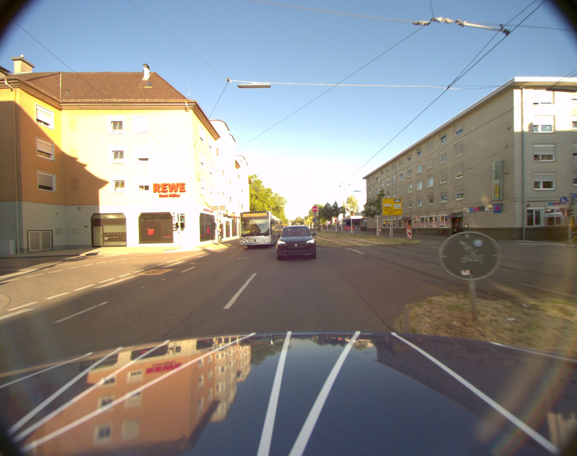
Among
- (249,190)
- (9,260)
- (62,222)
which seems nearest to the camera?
(9,260)

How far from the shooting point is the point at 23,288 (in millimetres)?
6521

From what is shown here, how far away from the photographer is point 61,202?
730 inches

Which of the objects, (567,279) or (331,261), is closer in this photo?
(567,279)

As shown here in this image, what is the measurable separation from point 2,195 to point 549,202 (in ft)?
156

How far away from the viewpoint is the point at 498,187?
20336mm

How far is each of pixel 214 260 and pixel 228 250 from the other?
591 cm

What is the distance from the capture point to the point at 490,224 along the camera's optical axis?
854 inches

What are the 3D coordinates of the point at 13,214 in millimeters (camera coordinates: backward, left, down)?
(-15839, 21546, -1186)

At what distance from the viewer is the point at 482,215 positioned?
22473mm

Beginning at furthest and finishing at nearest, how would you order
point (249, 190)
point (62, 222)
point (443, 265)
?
point (249, 190) > point (62, 222) > point (443, 265)

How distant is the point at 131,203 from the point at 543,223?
129ft

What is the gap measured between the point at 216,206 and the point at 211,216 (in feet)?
6.60

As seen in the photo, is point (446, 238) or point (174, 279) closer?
point (174, 279)

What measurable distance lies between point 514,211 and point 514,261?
1686cm

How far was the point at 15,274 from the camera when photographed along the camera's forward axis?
878 cm

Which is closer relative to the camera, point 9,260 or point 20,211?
point 9,260

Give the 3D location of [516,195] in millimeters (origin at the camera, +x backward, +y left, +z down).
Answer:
(-19323, -21660, -3292)

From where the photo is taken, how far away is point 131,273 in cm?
824

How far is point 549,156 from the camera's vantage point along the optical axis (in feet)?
64.4

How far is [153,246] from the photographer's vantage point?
19041 mm

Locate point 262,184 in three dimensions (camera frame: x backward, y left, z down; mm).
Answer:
(-63584, 8617, -14247)

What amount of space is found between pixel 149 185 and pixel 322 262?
18.4 metres
